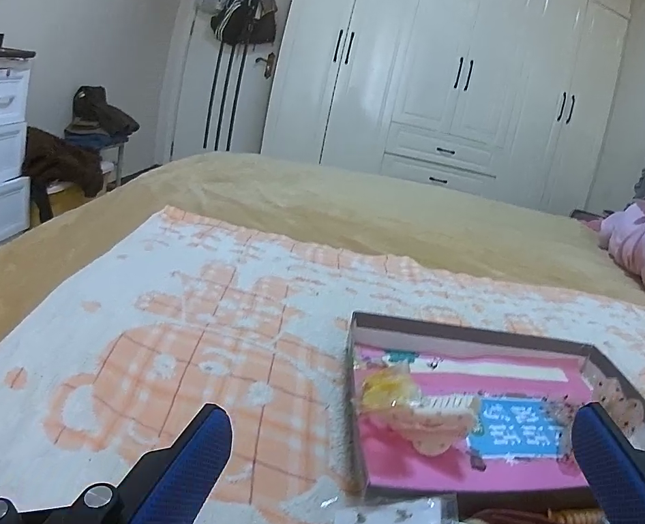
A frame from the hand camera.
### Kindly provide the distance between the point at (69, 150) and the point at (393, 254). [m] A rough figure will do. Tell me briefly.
approx 1.4 metres

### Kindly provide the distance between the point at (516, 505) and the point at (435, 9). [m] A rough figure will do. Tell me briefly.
approx 2.9 metres

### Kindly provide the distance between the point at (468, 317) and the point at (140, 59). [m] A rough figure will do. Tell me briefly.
approx 2.9 metres

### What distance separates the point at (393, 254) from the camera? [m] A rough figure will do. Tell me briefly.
Approximately 0.7 metres.

